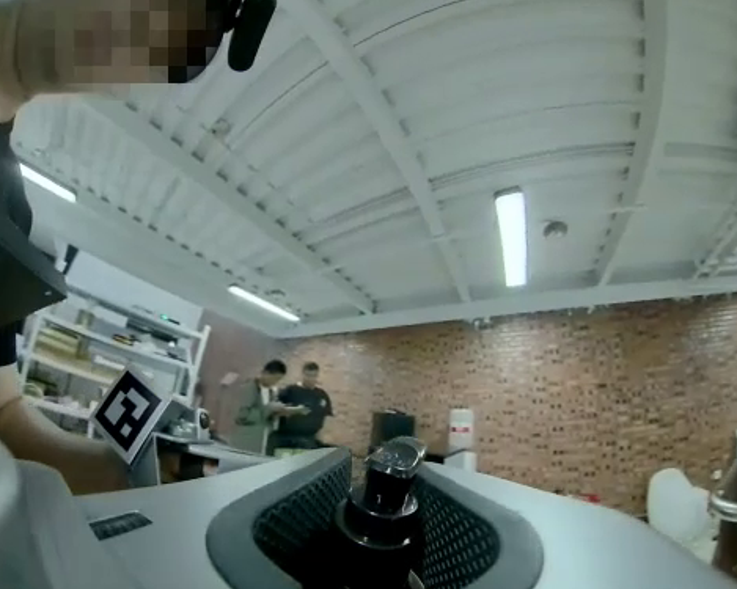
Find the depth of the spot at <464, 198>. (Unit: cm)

~238.8 cm

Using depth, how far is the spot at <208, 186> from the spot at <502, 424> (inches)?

~180.1 in

